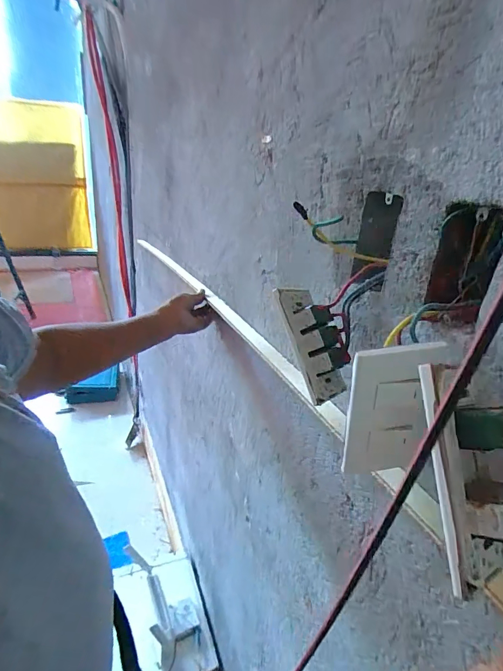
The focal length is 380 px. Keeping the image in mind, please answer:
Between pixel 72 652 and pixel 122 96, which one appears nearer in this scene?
pixel 72 652

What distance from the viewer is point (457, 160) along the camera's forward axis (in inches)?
11.08

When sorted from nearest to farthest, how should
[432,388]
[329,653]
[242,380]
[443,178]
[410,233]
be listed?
[432,388] → [443,178] → [410,233] → [329,653] → [242,380]

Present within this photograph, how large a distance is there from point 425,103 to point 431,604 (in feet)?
1.419

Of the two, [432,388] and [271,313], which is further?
[271,313]

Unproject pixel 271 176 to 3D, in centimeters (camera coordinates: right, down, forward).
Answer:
(2.8, -22.9, 54.3)

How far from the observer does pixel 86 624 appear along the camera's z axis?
34.0cm

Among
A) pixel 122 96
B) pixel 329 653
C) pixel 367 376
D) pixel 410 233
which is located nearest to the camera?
pixel 410 233

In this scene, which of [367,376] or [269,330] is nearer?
[367,376]

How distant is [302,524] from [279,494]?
7.2 cm

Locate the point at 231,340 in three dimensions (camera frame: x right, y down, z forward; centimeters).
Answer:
(-4.0, 1.0, 74.0)

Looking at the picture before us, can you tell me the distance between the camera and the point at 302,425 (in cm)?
52.4

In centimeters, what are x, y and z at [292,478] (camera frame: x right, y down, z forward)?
(6.1, 21.6, 56.6)

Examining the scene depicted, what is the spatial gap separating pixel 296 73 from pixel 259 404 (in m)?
0.489

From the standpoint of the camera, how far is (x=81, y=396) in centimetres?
221.4

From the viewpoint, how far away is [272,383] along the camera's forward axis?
60.7cm

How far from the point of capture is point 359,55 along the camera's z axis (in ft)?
1.194

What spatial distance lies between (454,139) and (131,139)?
165.4 cm

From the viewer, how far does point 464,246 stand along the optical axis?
0.292m

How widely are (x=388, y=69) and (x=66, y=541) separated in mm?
501

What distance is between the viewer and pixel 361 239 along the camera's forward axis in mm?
390

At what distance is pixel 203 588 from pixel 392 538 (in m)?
0.965

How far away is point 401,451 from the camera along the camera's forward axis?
0.307m
